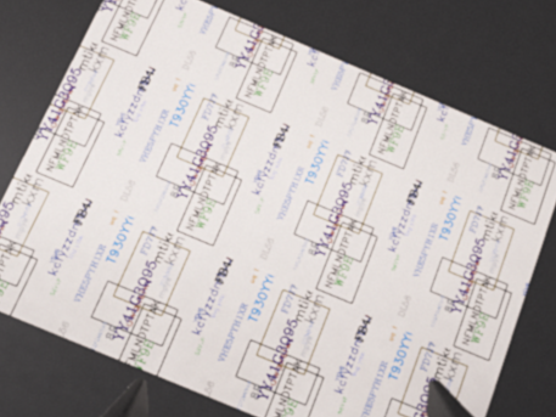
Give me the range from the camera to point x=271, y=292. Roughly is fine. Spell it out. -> Twenty-nine centimetres.
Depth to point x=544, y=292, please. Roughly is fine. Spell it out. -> Thirty centimetres.
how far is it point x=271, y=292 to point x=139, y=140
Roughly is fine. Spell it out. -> Twelve centimetres.
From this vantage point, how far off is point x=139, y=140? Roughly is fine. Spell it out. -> Thirty centimetres.
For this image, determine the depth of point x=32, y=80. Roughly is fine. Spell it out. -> Thirty centimetres.
